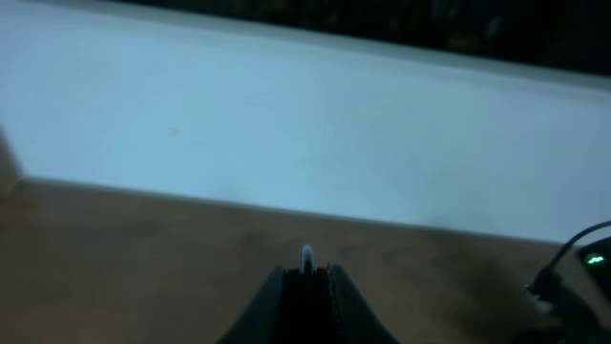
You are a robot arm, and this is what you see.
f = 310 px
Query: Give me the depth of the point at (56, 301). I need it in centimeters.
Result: 48.8 centimeters
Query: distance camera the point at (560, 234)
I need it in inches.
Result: 29.1 inches
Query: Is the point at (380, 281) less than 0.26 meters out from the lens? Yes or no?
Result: no
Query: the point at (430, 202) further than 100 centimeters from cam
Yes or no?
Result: no
